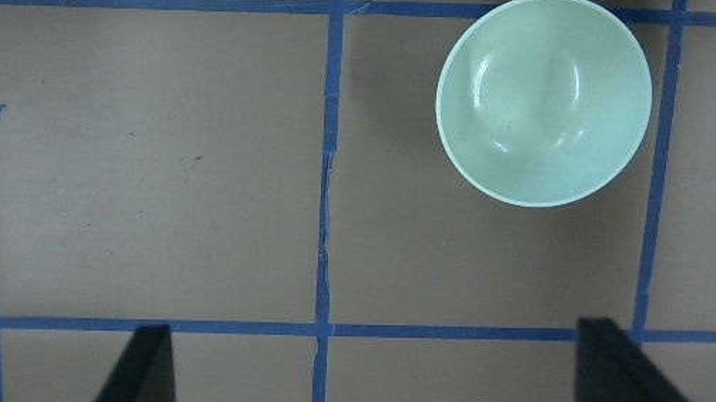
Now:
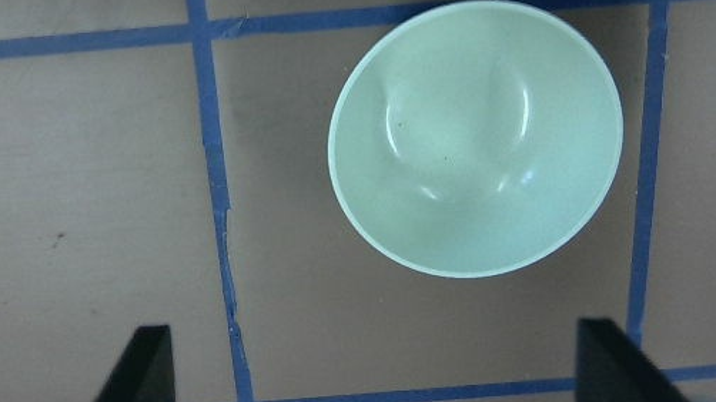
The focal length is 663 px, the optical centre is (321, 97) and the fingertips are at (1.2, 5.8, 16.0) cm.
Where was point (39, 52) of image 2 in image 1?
[213, 8]
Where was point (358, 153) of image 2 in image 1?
[450, 110]
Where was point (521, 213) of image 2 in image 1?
[566, 167]
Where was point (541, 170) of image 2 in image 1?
[584, 138]
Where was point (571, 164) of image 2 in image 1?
[608, 132]
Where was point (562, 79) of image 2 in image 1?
[607, 66]
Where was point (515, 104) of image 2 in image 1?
[567, 89]
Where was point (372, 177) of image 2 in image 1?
[457, 131]
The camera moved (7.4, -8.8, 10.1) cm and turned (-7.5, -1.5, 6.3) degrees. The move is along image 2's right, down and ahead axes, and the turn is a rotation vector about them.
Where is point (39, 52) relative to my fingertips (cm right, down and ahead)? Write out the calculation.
In image 1: (213, 8)
Lens distortion: small
Without the rotation = (213, 8) rotated by (7.5, 1.5, -6.3) degrees = (214, -70)
Disparity in x = 214 - 39 = 175 px
Pixels from centre = 214 - 321 = -107 px
Depth = (focal length · move right - pixels from centre · move ahead) / disparity = (663 · 7.4 - (-107) · 10.1) / 175 = (4906.2 - (-1080.7)) / 175 = 5986.9 / 175 = 34.2 cm
Right of the camera = (x - centre x) · depth / focal length = (39 - 321) · 34.2 / 663 = -14.5 cm
Down from the camera = (y - centre y) · depth / focal length = (52 - 97) · 34.2 / 663 = -2.3 cm
From the fingertips = (right, down, depth) - fingertips = (-14.5, -2.3, 34.2) - (1.2, 5.8, 16.0) = (-15.7, -8.1, 18.2) cm
Between the fingers? no
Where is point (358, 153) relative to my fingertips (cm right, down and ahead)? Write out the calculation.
In image 1: (450, 110)
Lens distortion: small
Without the rotation = (450, 110) rotated by (7.5, 1.5, -6.3) degrees = (465, 7)
Disparity in y = 7 - 153 = -146 px
Pixels from centre = 7 - 97 = -90 px
Depth = (focal length · move down - pixels from centre · move ahead) / disparity = (663 · (-8.8) - (-90) · 10.1) / (-146) = (-5834.4 - (-909)) / (-146) = -4925.4 / (-146) = 33.7 cm
Right of the camera = (x - centre x) · depth / focal length = (358 - 321) · 33.7 / 663 = 1.9 cm
Down from the camera = (y - centre y) · depth / focal length = (153 - 97) · 33.7 / 663 = 2.8 cm
From the fingertips = (right, down, depth) - fingertips = (1.9, 2.8, 33.7) - (1.2, 5.8, 16.0) = (0.7, -3.0, 17.7) cm
Between the fingers? no
